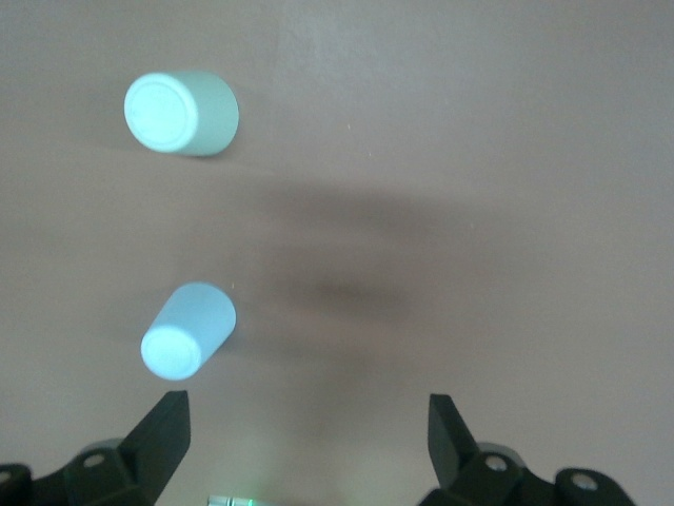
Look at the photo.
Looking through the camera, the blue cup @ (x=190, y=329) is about 37.5 cm away.
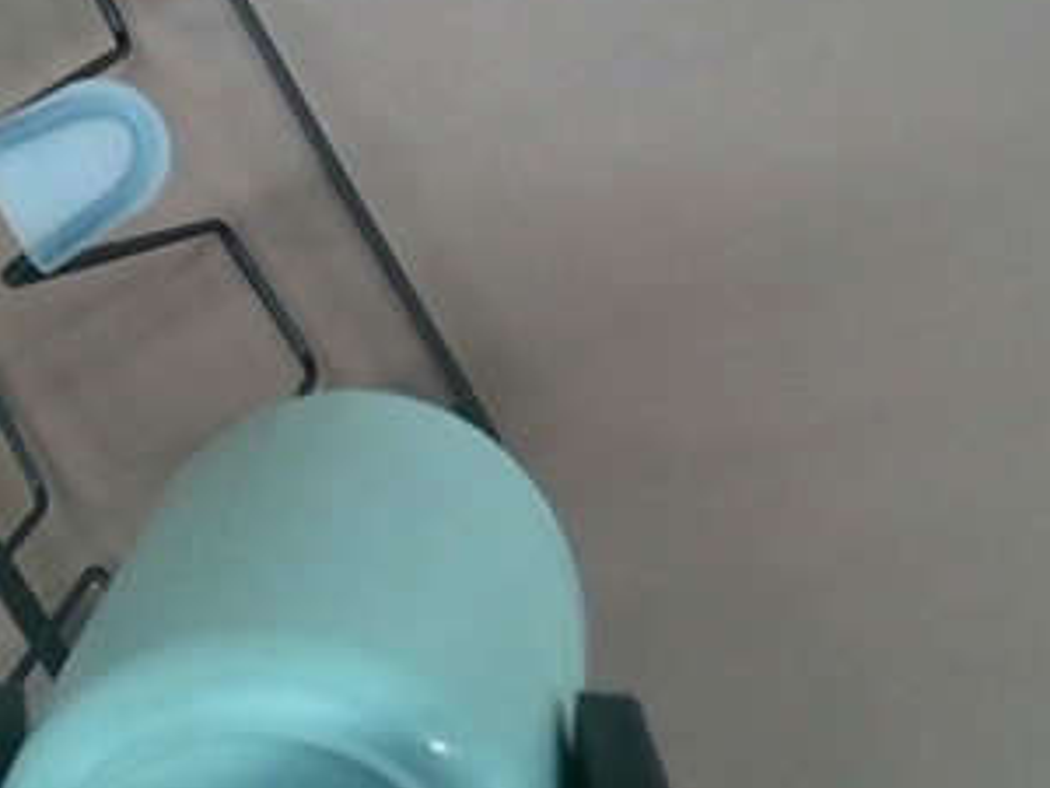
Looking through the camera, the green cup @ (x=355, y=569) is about 15.0 cm away.
